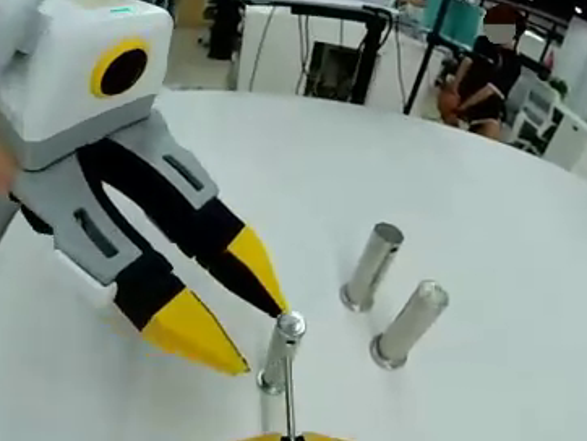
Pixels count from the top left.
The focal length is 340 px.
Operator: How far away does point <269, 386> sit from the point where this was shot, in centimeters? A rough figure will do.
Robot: about 17cm
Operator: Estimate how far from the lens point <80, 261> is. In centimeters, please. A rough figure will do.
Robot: about 11cm
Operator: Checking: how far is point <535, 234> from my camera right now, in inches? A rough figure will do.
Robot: about 15in
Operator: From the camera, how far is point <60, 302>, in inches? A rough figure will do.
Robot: about 7in
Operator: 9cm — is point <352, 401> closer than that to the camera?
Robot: no
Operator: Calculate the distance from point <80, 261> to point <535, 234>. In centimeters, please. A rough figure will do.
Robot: about 48cm
